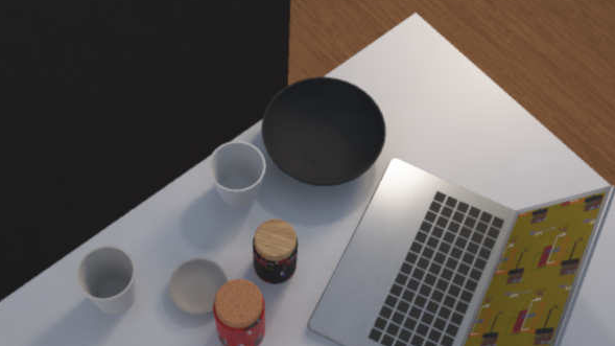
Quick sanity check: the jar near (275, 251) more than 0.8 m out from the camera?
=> yes
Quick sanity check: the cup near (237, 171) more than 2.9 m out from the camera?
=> no
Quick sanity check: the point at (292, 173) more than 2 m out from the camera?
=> no
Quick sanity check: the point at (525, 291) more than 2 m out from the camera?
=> no
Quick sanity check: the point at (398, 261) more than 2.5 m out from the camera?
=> no
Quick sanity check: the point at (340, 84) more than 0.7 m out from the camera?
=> yes
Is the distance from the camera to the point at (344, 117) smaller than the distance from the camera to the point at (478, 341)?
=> no
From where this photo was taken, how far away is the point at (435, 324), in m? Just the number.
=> 1.27
